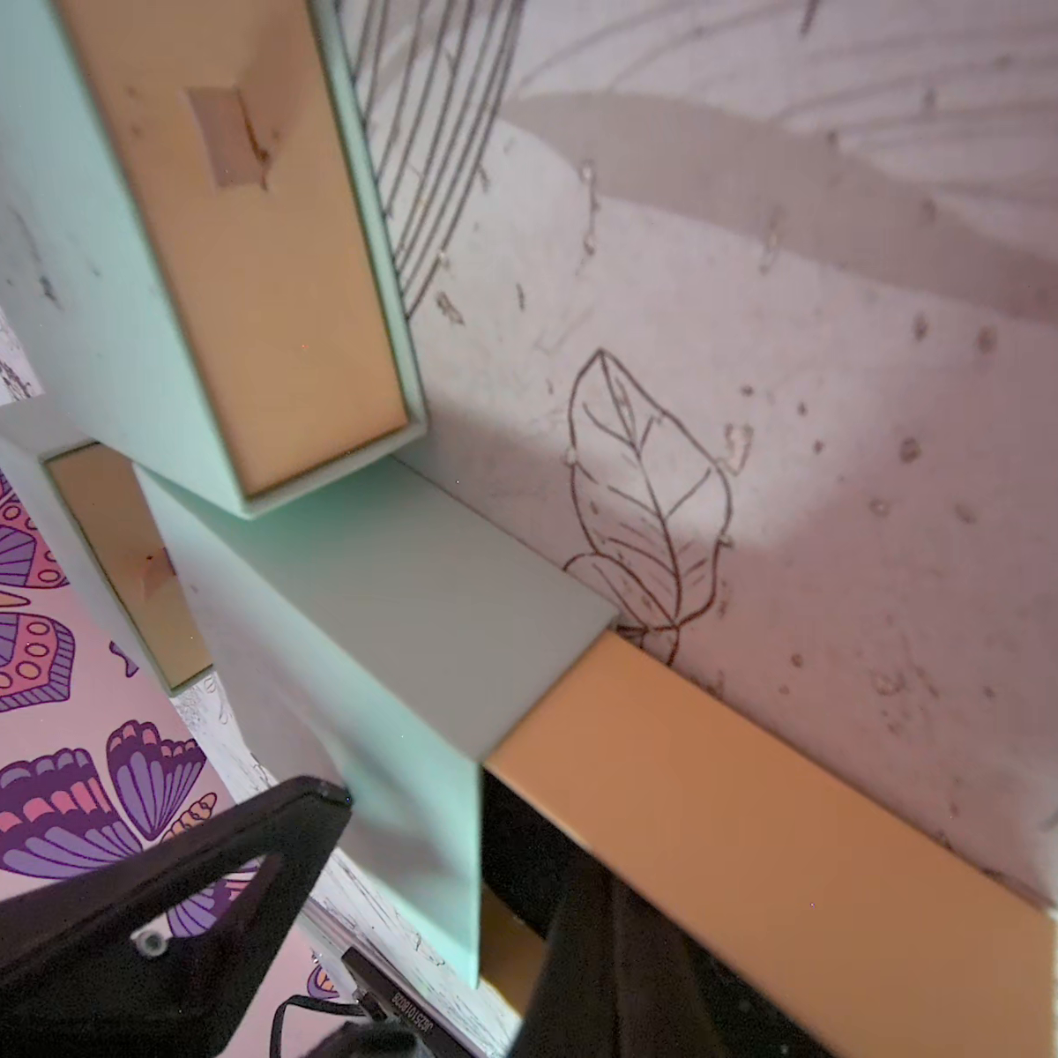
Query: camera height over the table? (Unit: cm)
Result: Roughly 6.6 centimeters
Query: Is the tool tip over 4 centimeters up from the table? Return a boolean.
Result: False
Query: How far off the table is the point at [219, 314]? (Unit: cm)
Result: Roughly 2.9 centimeters
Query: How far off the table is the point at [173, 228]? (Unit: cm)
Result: Roughly 3.1 centimeters
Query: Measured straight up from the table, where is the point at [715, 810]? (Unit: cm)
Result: Roughly 1.9 centimeters
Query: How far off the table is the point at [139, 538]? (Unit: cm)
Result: Roughly 2.2 centimeters
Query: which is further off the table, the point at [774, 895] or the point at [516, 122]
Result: The point at [774, 895]
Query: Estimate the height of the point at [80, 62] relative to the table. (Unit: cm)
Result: Roughly 3.4 centimeters
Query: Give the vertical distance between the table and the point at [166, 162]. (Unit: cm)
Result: Roughly 2.9 centimeters
